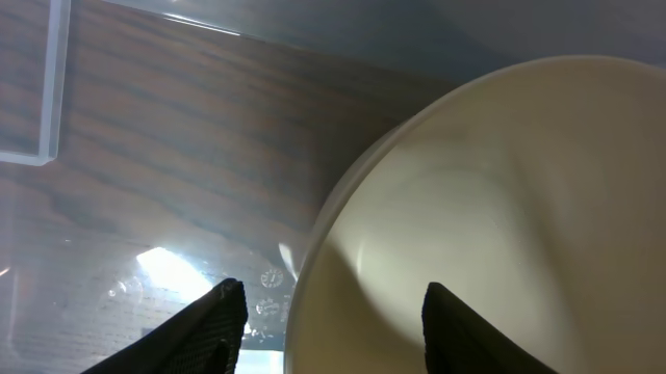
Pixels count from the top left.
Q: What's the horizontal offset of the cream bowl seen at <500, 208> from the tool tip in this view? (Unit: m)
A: 0.087 metres right
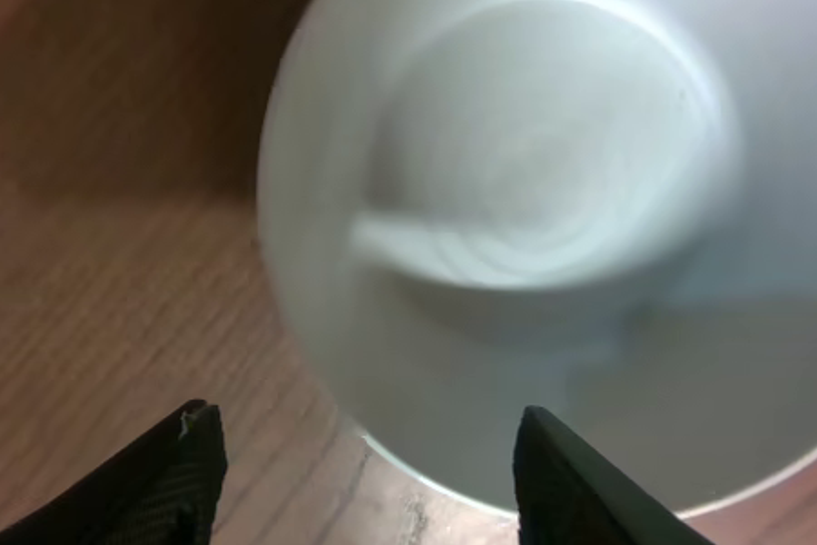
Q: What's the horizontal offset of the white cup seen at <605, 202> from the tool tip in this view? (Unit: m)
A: 0.060 metres right
